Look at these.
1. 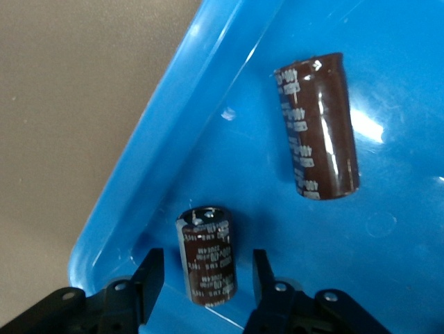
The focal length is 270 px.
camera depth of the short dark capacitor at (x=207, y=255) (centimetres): 13
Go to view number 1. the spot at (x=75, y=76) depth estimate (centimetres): 14
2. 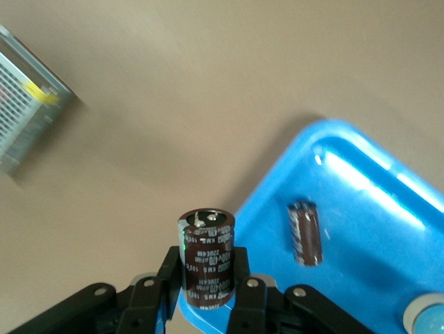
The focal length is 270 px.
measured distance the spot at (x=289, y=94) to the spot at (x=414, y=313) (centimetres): 27
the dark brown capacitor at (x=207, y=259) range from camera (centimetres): 13
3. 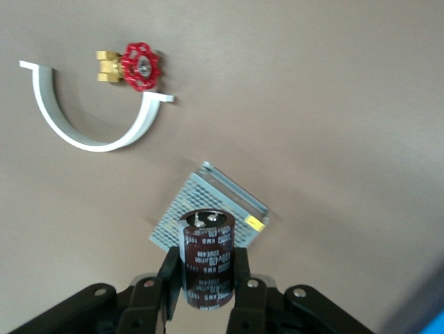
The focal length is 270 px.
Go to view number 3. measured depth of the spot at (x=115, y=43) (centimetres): 32
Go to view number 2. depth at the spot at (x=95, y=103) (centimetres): 29
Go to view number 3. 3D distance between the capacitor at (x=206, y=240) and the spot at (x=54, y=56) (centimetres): 35
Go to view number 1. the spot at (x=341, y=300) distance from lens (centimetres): 10
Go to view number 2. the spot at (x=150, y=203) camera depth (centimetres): 30
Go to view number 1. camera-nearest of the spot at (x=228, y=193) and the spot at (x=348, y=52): spot at (x=348, y=52)
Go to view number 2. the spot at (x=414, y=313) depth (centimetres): 28
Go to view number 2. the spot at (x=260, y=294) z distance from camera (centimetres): 11
